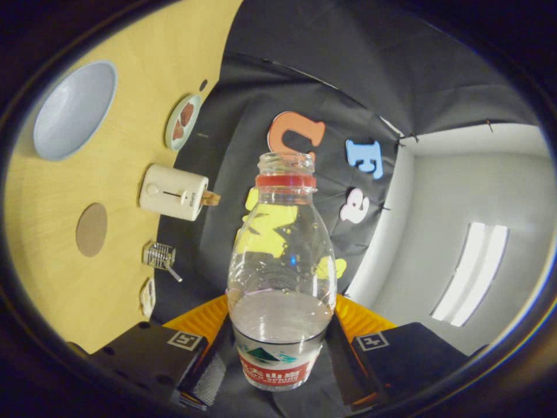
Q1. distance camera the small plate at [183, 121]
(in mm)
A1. 495 mm.

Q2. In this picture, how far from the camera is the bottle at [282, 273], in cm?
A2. 8.2 cm.

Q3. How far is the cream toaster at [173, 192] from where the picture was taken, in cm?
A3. 42.7 cm.

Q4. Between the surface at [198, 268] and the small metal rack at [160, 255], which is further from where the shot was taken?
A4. The surface at [198, 268].

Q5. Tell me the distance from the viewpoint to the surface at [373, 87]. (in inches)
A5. 29.6 in.

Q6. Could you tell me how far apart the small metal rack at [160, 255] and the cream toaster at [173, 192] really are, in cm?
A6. 27.6 cm.

